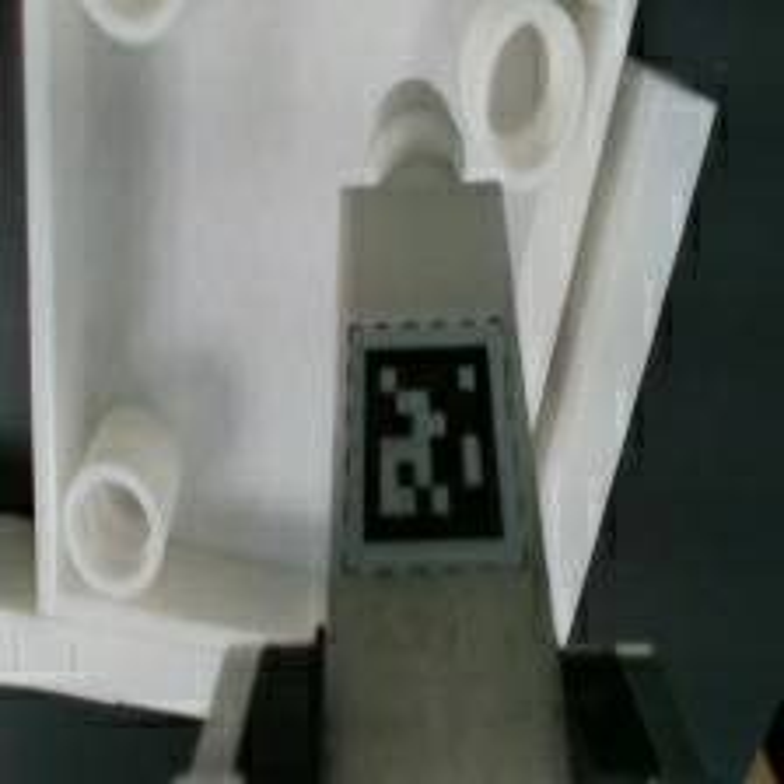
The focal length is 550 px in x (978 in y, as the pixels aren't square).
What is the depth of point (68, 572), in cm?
20.4
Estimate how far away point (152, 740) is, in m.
0.260
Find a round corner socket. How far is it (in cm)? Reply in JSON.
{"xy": [526, 152], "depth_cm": 18.6}
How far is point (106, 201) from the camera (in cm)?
18.8
